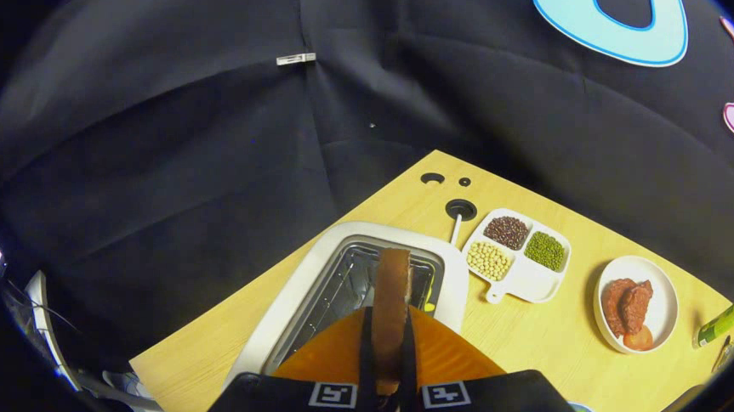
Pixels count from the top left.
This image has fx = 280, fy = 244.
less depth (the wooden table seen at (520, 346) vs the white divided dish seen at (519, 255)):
The wooden table.
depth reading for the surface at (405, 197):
48.6cm.
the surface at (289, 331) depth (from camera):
15.6cm.
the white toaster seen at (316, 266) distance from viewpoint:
19.7cm.
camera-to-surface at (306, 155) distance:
78.8cm.
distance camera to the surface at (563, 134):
40.2cm.
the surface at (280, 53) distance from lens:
57.1cm.
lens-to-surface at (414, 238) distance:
20.7cm.
